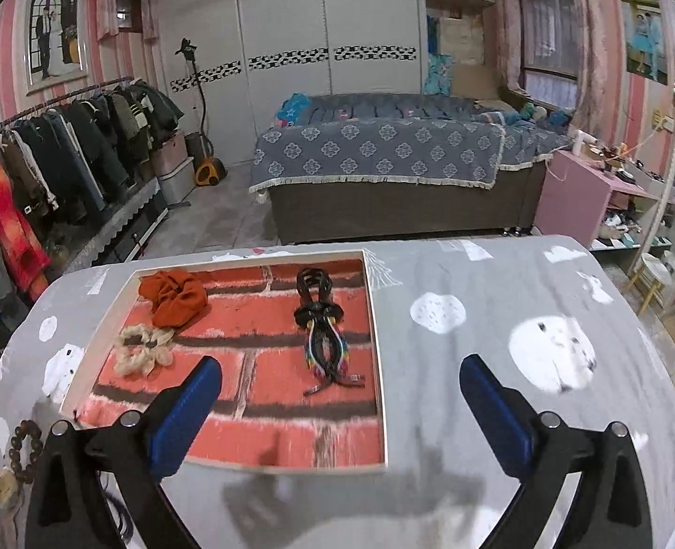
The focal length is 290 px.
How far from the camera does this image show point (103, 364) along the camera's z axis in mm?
262

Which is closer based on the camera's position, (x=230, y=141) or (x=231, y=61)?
(x=231, y=61)

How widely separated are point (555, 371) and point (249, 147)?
3.566 meters

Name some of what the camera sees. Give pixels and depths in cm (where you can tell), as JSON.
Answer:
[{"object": "brown bead bracelet", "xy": [23, 444]}, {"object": "orange scrunchie", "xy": [176, 296], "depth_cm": 31.0}, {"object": "thin black band", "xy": [120, 514]}, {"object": "shallow tray", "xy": [380, 354]}, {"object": "cream scrunchie", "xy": [143, 350], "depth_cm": 25.0}]

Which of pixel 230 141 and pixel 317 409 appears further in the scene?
pixel 230 141

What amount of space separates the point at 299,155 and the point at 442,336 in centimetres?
125.6

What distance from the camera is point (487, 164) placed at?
1.346 m

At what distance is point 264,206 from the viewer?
2.253 meters

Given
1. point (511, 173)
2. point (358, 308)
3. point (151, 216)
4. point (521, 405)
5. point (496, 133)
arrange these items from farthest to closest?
point (151, 216), point (511, 173), point (496, 133), point (358, 308), point (521, 405)

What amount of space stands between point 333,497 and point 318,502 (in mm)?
11

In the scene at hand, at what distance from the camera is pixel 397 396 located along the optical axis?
22.8 centimetres

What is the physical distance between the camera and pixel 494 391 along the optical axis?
81 millimetres

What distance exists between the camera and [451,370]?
0.778 ft

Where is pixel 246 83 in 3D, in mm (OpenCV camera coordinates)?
(-1028, -2152, 2643)

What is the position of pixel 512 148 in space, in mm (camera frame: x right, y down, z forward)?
(964, -699, 1286)

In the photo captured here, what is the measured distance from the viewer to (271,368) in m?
0.262

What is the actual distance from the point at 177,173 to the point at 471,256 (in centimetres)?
291.4

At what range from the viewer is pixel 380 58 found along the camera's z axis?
2.529 meters
